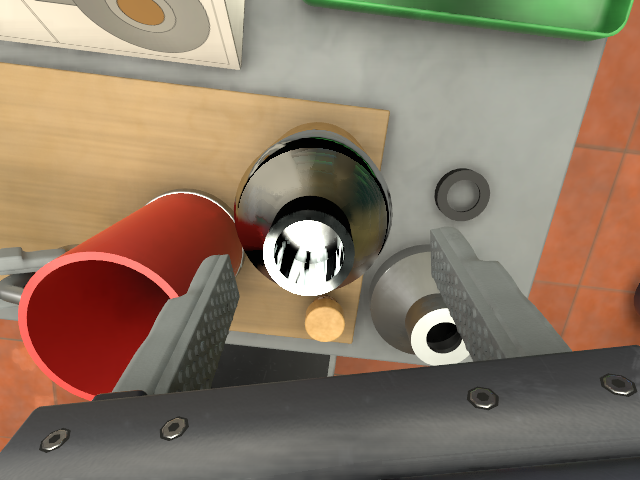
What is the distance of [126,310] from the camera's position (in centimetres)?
36.7

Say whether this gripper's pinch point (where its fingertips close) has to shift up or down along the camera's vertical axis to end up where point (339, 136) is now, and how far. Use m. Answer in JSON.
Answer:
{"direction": "up", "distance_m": 0.075}

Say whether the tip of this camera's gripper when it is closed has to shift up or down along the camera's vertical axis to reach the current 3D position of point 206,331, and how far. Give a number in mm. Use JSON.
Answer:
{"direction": "down", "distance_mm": 18}

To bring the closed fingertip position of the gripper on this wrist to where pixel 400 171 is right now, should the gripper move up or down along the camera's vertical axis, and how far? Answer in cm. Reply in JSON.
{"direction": "up", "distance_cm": 7.7}

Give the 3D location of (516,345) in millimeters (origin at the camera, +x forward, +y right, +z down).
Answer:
(94, 44, 24)

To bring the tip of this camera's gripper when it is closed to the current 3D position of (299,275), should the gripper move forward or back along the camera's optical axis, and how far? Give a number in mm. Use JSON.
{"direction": "forward", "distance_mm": 45}

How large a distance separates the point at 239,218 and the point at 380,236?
0.080 m

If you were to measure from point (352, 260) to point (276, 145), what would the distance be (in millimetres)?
87

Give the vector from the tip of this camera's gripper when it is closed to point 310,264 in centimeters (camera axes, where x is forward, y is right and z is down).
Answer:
(6.1, -0.9, 0.4)

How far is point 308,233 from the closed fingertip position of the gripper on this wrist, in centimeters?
5.9

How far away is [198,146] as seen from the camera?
0.400 metres

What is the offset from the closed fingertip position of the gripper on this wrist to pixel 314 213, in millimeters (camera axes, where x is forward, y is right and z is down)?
(23, -7, -21)

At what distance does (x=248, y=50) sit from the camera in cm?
38.2

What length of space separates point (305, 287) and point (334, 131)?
5.47 inches

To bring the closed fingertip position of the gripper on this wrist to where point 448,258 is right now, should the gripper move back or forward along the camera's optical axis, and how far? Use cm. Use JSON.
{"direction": "back", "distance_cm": 2.9}

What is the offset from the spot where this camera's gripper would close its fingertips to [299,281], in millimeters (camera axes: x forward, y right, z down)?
(38, -14, 11)

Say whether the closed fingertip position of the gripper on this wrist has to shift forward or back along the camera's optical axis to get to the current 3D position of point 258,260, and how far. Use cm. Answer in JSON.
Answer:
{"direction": "forward", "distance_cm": 7.7}

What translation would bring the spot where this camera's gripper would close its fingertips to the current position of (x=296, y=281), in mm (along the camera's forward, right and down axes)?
(37, -16, 10)

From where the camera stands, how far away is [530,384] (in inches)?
2.67

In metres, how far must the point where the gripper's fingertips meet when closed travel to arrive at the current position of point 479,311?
0.067
